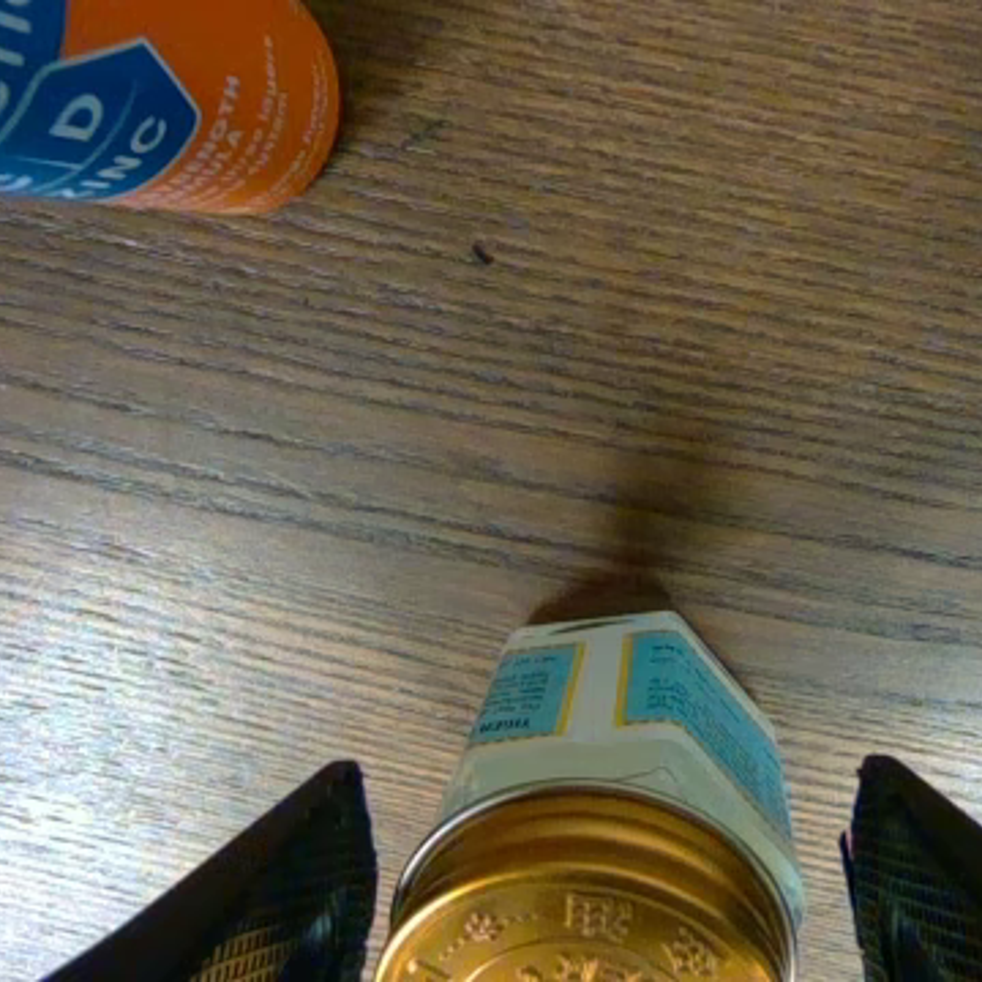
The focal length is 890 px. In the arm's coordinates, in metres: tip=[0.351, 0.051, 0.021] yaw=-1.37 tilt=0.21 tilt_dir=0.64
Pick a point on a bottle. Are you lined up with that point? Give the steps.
Bottle: pixel (145, 105)
Where the gripper would land: (610, 806)
Offset right in the image: about -0.038 m
Offset up in the image: about 0.069 m
Image right, in the arm's axes = (cos(yaw), sin(yaw)) = (cos(-1.37), sin(-1.37)) = (0.199, -0.980)
Image up, in the arm's axes = (-sin(yaw), cos(yaw)) = (0.980, 0.199)
Move = offset right * image right + offset up * image up = -0.038 * (0.199, -0.980) + 0.069 * (0.980, 0.199) = (0.060, 0.051) m
New position = tip + move = (0.351, 0.051) + (0.060, 0.051) = (0.411, 0.102) m
Distance to move = sqrt(0.060^2 + 0.051^2) = 0.079 m
Lined up (within 0.02 m)? 0.079 >= 0.02, so no
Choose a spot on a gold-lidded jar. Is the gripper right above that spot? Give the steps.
Gold-lidded jar: pixel (576, 885)
Where the gripper would land: (610, 806)
Offset right in the image: about 0.000 m
Offset up in the image: about 0.008 m, ignoring height (the point only appears below the landing spot because of the viewpoint)
Image right, in the arm's axes = (cos(yaw), sin(yaw)) = (cos(-1.37), sin(-1.37)) = (0.199, -0.980)
Image up, in the arm's axes = (-sin(yaw), cos(yaw)) = (0.980, 0.199)
Move = offset right * image right + offset up * image up = 0.000 * (0.199, -0.980) + 0.008 * (0.980, 0.199) = (0.008, 0.002) m
New position = tip + move = (0.351, 0.051) + (0.008, 0.002) = (0.359, 0.053) m
Distance to move = sqrt(0.008^2 + 0.002^2) = 0.008 m
Lined up (within 0.02 m)? 0.008 < 0.02, so yes
